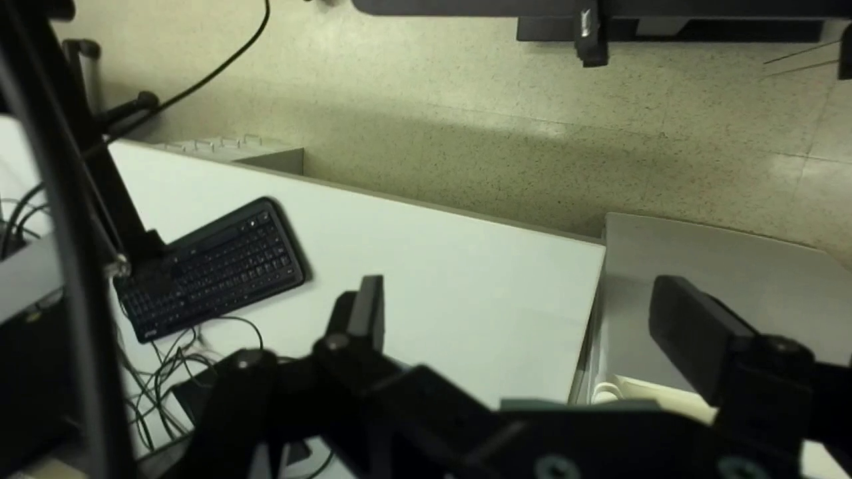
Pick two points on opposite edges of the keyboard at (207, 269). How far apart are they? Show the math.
Real size ≈ 16.4 cm
Edges: (190, 233), (227, 313)
Apparent size = √((227 - 190)² + (313 - 233)²) = 88 px
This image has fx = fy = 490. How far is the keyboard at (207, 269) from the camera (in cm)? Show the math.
Depth = focal length × real size / apparent size = 490 × 16.4 / 88 = 91.3 cm
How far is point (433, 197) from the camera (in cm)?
158.8
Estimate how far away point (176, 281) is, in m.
0.95
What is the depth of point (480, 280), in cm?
72.4
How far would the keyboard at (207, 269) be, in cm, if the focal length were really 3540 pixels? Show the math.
Depth = focal length × real size / apparent size = 3540 × 16.4 / 88 = 659.7 cm
